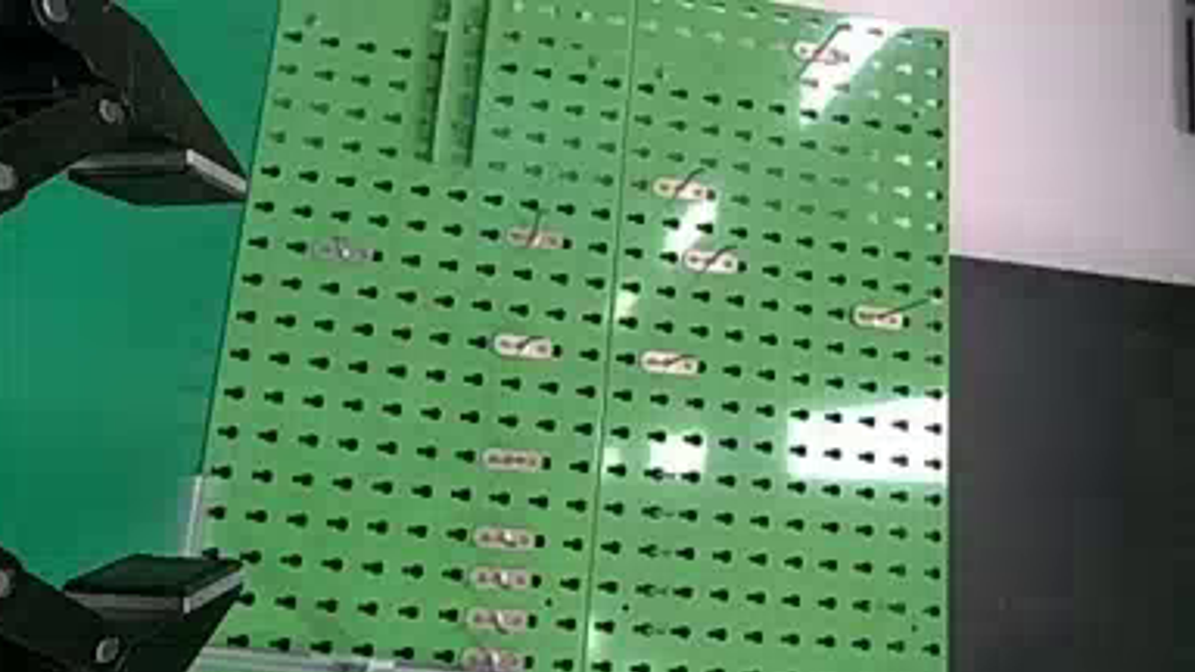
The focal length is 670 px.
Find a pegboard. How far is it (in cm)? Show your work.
Position in the image: (580, 384)
Endpoints: (222, 373), (944, 373)
Size in the image = 944 - 222 = 722 px
Physical size ~ 98.9 cm
Distance = focal length * physical size / size in the image = 670 * 98.9 / 722 = 91.8 cm
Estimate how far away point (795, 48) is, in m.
1.009
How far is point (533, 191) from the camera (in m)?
0.929
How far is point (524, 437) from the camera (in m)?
0.880
